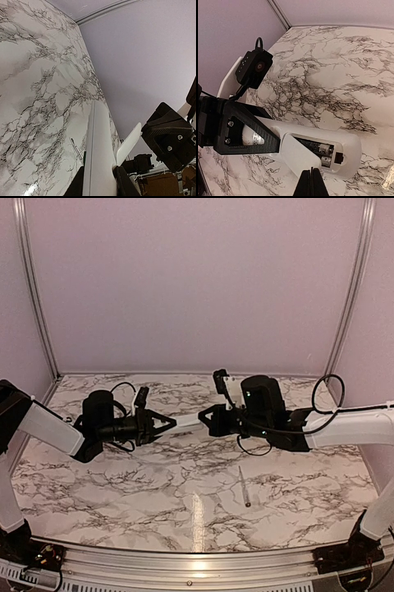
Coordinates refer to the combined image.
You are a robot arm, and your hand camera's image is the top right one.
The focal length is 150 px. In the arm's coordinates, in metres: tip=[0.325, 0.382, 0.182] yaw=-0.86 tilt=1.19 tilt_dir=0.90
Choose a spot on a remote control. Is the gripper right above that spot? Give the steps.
Remote control: at (343, 148)
Going straight down, the gripper lands at: (352, 189)
Gap right in the picture ≈ 0.019 m (as if seen from straight overhead; perspective puts the point's pixel left of the landing spot)
Gap up in the picture ≈ 0.026 m
Picture right, in the arm's axes = (cos(yaw), sin(yaw)) = (cos(-0.86), sin(-0.86)) = (0.652, -0.758)
Picture up, in the arm's axes = (-sin(yaw), cos(yaw)) = (0.758, 0.652)
Move = gap right × picture right + gap up × picture up = 0.019 × (0.652, -0.758) + 0.026 × (0.758, 0.652) = (0.032, 0.003) m
Goal = tip + move = (0.325, 0.382) + (0.032, 0.003) = (0.357, 0.385) m
Distance to move = √(0.032² + 0.003²) = 0.032 m
Lined up (within 0.02 m)? 0.032 ≥ 0.02, so no
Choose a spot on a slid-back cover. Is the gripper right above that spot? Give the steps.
Slid-back cover: at (297, 154)
Going straight down, the gripper lands at: (352, 189)
Gap right in the picture ≈ -0.022 m
Gap up in the picture ≈ 0.024 m
Picture right, in the arm's axes = (cos(yaw), sin(yaw)) = (cos(-0.86), sin(-0.86)) = (0.652, -0.758)
Picture up, in the arm's axes = (-sin(yaw), cos(yaw)) = (0.758, 0.652)
Move = gap right × picture right + gap up × picture up = -0.022 × (0.652, -0.758) + 0.024 × (0.758, 0.652) = (0.004, 0.032) m
Goal = tip + move = (0.325, 0.382) + (0.004, 0.032) = (0.329, 0.414) m
Distance to move = √(0.004² + 0.032²) = 0.032 m
Lined up (within 0.02 m)? 0.032 ≥ 0.02, so no
